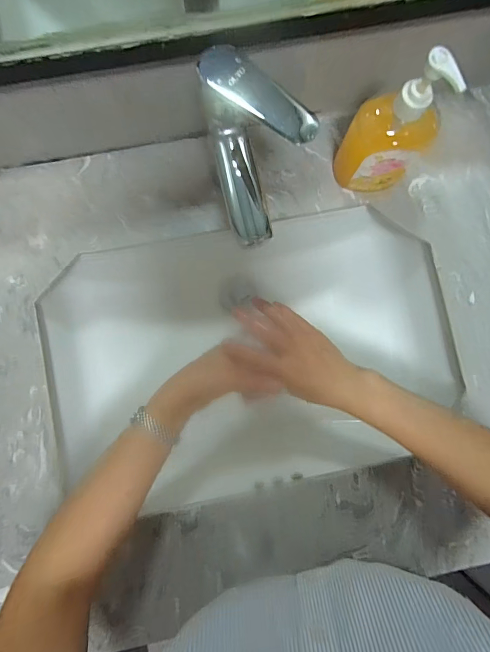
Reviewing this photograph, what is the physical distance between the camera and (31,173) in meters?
0.463

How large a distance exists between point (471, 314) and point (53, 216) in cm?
54.7

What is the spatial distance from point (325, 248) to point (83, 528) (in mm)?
494

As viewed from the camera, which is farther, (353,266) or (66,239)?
(353,266)

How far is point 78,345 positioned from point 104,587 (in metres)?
0.302

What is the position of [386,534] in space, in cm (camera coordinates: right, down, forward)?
(17.0, 25.1, 43.6)

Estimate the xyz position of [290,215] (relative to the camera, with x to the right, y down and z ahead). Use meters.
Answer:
(0.059, -0.145, 0.474)

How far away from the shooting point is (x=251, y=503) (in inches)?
17.45

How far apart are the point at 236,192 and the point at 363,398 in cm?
24.4

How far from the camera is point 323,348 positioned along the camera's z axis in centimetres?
39.4

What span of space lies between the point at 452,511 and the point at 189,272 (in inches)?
19.80

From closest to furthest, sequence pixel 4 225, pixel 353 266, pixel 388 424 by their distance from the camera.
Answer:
1. pixel 388 424
2. pixel 4 225
3. pixel 353 266

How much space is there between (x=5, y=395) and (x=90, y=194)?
0.885ft

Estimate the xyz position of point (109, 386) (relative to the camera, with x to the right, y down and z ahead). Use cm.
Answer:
(-20.2, 9.0, 54.1)

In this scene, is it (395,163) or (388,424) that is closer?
(388,424)

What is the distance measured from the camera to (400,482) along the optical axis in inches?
17.40

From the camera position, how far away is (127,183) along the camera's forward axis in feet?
1.543

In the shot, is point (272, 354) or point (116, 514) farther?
point (272, 354)

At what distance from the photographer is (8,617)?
0.893ft

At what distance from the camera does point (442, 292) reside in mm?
476

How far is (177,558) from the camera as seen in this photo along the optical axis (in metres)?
0.428

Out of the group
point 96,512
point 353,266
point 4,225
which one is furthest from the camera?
point 353,266

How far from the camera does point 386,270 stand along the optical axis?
54.5cm
